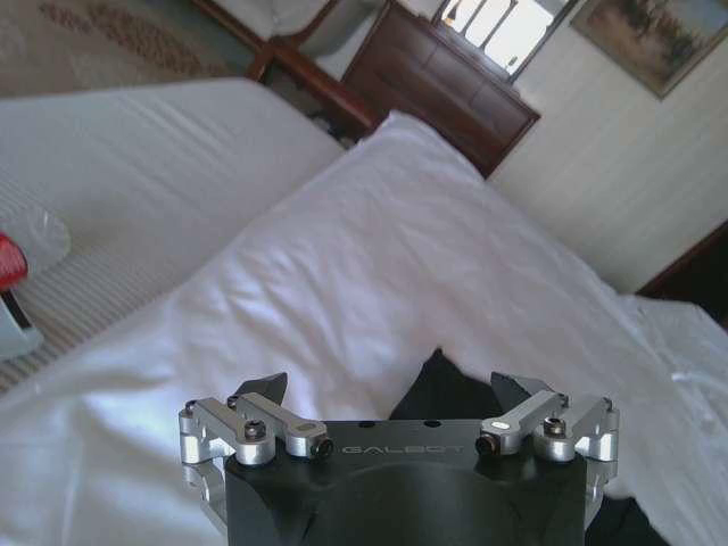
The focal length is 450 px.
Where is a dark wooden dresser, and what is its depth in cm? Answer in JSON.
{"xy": [407, 68], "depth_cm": 272.7}
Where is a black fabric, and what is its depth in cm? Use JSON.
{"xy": [444, 393], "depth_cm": 47.9}
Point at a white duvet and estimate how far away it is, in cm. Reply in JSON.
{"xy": [395, 258], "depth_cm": 66.5}
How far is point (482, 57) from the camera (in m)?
2.97
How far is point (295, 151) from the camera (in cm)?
119.7
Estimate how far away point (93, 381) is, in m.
0.30
